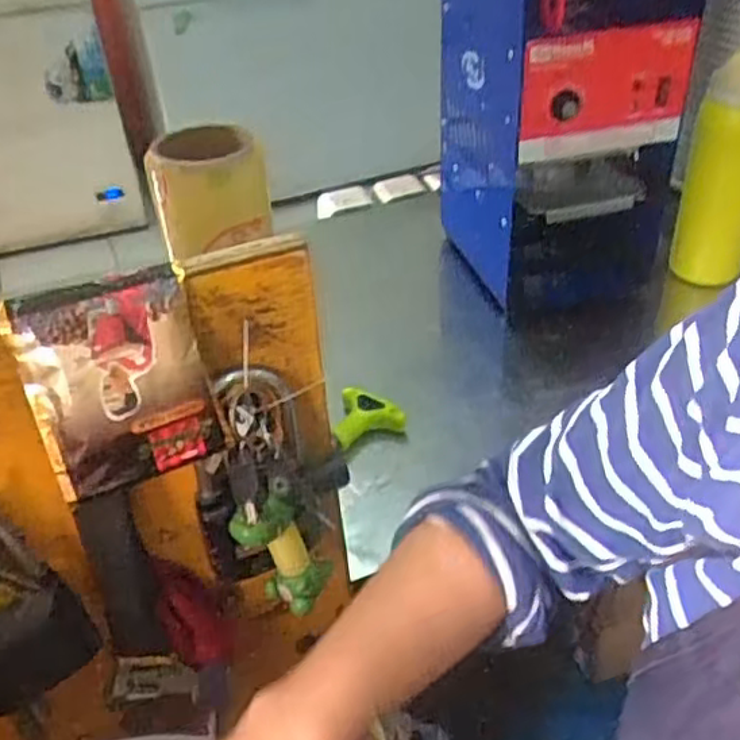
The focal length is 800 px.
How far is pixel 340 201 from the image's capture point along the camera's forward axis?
4.038 ft

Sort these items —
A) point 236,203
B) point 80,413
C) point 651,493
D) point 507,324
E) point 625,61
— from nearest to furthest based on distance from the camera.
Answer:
1. point 651,493
2. point 80,413
3. point 236,203
4. point 625,61
5. point 507,324

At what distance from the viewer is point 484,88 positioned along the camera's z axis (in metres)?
0.930

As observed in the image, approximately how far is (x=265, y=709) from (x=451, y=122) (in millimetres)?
862

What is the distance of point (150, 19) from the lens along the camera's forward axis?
98.17 inches

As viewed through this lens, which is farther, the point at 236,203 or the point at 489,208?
the point at 489,208

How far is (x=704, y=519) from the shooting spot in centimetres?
30.6

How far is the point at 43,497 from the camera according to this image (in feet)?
1.414

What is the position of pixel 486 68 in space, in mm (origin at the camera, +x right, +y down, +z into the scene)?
(132, -341, 915)

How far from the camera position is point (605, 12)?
0.766 m

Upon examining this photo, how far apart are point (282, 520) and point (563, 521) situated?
0.497 ft

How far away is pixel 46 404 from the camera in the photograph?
38.4 centimetres

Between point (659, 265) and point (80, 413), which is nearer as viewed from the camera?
point (80, 413)

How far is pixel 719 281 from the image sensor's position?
1017 mm

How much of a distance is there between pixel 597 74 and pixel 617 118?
0.211 ft

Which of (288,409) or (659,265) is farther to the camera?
(659,265)

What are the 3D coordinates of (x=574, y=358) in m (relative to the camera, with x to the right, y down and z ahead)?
(0.262, -0.015, 1.026)

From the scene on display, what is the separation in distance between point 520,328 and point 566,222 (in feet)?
0.463

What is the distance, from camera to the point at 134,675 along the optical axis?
0.486 meters

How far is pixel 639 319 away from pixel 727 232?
14.5 centimetres

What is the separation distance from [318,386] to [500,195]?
0.702 metres

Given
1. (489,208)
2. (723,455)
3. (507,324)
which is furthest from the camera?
(489,208)

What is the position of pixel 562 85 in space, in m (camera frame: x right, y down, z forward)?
(0.194, -0.286, 0.814)
